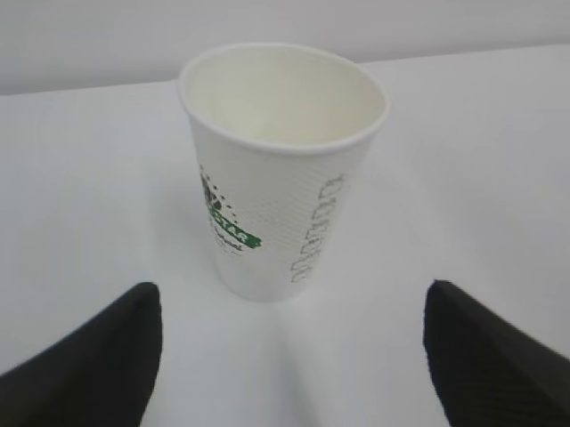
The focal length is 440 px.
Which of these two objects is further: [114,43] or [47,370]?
[114,43]

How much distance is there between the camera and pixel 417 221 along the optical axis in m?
0.297

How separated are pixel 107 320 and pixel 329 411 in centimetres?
14.2

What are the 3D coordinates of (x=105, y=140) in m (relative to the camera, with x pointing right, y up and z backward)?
(-0.138, 0.045, -0.338)

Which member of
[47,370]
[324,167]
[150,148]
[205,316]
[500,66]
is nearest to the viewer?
[47,370]

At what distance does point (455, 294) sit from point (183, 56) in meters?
0.381

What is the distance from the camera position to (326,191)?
0.577 ft

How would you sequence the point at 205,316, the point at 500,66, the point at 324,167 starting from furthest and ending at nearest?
the point at 500,66, the point at 205,316, the point at 324,167

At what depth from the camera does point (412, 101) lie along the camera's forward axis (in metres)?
0.416

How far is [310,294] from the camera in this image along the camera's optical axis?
0.811 feet

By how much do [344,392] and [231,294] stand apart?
0.078 metres

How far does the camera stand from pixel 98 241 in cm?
26.4

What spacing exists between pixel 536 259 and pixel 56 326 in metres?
0.279

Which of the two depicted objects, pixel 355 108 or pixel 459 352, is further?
pixel 355 108

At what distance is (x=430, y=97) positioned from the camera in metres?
0.425

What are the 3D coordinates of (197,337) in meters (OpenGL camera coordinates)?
(-0.044, -0.070, -0.222)

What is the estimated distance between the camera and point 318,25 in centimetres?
44.3

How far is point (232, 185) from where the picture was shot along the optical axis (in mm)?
172

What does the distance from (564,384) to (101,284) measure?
225mm

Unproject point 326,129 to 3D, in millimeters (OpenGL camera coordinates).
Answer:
(21, 35, -217)

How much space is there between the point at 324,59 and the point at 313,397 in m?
0.158

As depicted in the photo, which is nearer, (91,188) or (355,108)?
(355,108)

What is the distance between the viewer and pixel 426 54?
1.701ft
